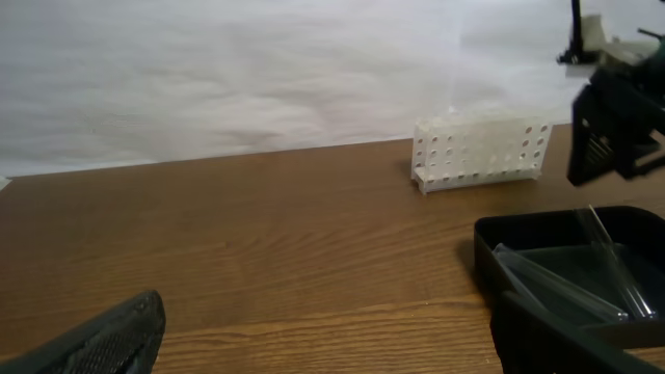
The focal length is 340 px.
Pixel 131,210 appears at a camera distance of 48 cm.
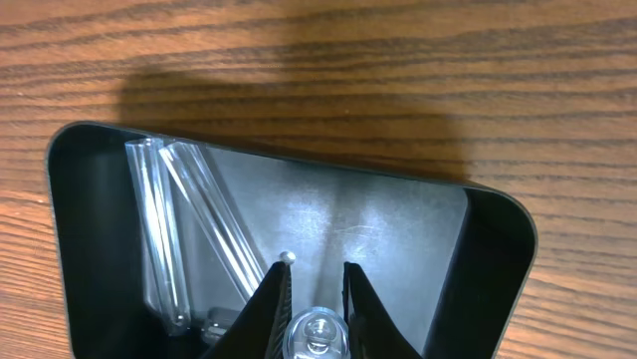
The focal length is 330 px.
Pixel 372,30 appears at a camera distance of 14 cm.
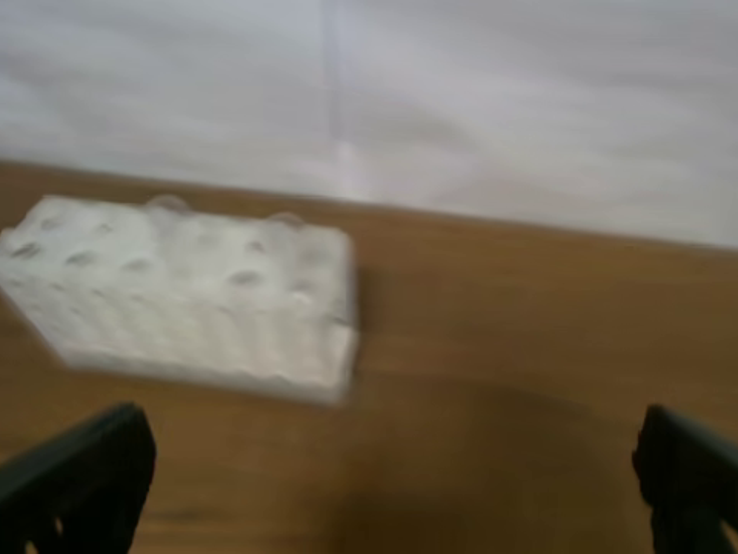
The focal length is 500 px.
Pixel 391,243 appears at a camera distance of 40 cm.
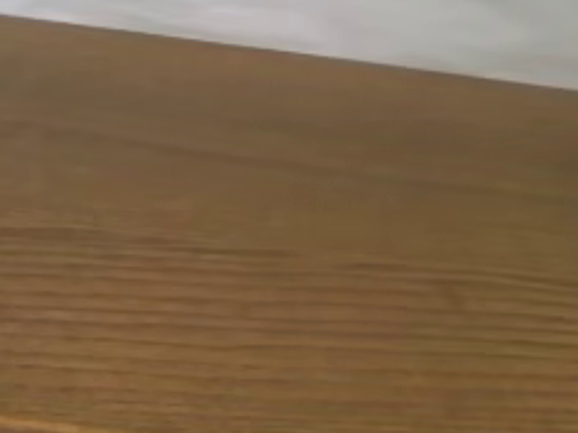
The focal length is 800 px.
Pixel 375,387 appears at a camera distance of 35 cm.
